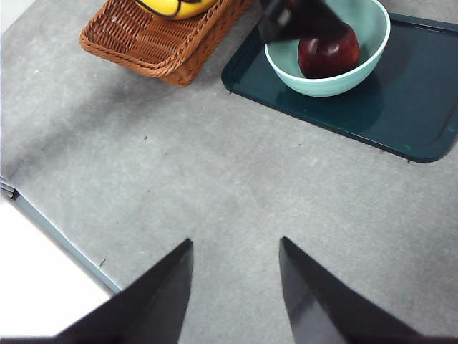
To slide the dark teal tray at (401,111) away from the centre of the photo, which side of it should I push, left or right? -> left
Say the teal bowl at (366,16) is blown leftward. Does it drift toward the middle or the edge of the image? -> the middle
